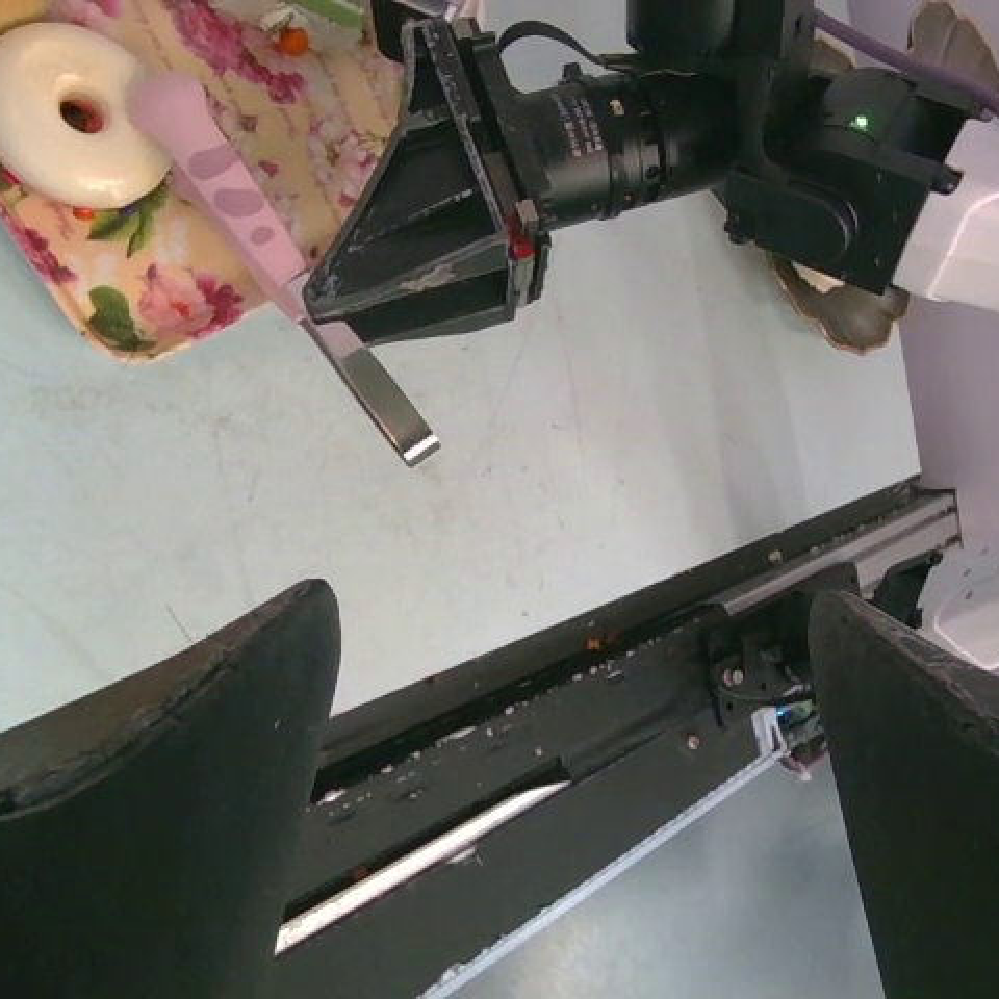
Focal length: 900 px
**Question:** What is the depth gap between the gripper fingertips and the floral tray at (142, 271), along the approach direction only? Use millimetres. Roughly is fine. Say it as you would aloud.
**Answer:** two hundred thirty-seven millimetres

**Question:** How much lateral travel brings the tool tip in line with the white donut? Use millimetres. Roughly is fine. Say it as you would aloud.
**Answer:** one hundred ninety-four millimetres left

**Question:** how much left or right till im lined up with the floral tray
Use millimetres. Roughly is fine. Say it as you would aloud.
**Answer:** one hundred eighty-four millimetres left

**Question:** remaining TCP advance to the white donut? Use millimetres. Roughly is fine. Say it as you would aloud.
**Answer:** two hundred fifty-five millimetres

